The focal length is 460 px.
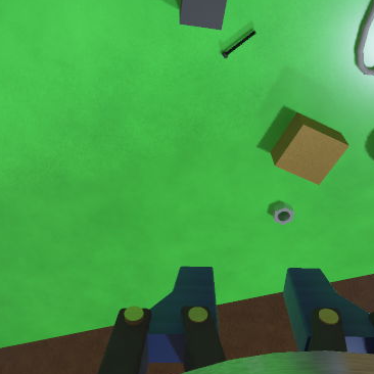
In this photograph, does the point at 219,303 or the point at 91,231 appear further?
the point at 219,303

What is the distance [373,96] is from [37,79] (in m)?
0.248

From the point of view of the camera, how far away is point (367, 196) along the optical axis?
0.391 m

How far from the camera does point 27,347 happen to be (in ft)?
2.783

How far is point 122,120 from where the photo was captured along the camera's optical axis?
1.144 ft

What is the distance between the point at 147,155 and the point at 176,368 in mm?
473

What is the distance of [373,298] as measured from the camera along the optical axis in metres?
0.726

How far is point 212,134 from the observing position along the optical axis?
1.170 feet

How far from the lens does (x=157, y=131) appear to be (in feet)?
1.163

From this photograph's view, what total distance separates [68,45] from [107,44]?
0.027 metres

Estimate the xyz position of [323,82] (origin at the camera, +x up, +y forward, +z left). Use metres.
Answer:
(0.076, 0.334, -0.099)

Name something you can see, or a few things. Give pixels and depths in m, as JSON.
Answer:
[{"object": "nut", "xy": [285, 217], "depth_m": 0.397}, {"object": "block", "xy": [308, 148], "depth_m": 0.340}, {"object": "bolt", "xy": [237, 45], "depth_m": 0.315}]

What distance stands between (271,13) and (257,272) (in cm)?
23.9

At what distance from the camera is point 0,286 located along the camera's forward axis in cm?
44.8

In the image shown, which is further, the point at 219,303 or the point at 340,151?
the point at 219,303

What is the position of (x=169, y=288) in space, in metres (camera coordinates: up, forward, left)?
(-0.101, 0.451, 0.017)

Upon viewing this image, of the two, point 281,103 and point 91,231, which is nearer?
point 281,103

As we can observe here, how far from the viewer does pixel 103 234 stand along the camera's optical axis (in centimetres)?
41.2
